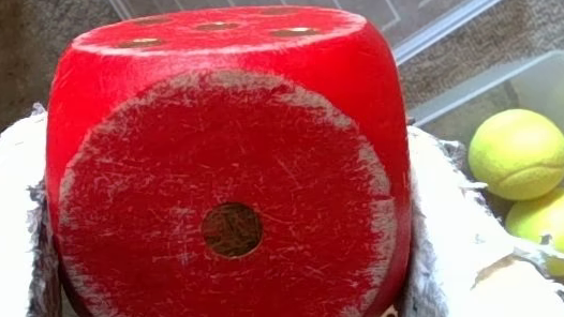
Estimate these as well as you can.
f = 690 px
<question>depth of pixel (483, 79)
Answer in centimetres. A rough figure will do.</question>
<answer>about 55 cm</answer>
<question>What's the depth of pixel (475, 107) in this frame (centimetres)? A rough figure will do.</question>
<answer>about 54 cm</answer>
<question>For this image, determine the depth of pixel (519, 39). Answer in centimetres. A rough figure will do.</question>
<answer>about 56 cm</answer>
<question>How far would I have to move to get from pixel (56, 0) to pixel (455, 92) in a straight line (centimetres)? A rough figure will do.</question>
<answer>about 31 cm</answer>
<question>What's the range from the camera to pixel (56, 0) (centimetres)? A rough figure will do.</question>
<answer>about 50 cm</answer>
